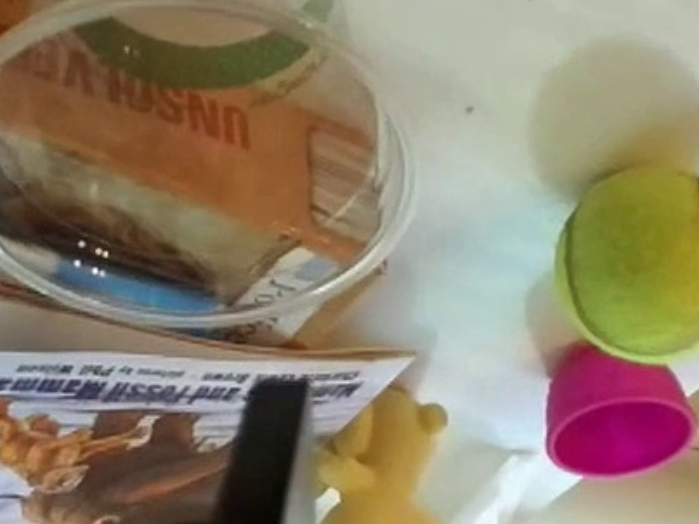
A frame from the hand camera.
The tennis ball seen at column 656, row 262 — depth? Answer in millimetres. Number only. 378
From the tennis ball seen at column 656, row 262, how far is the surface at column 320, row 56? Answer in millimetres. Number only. 118
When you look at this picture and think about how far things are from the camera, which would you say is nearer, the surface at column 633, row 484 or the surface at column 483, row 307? surface at column 483, row 307
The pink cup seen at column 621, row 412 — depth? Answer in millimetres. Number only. 489
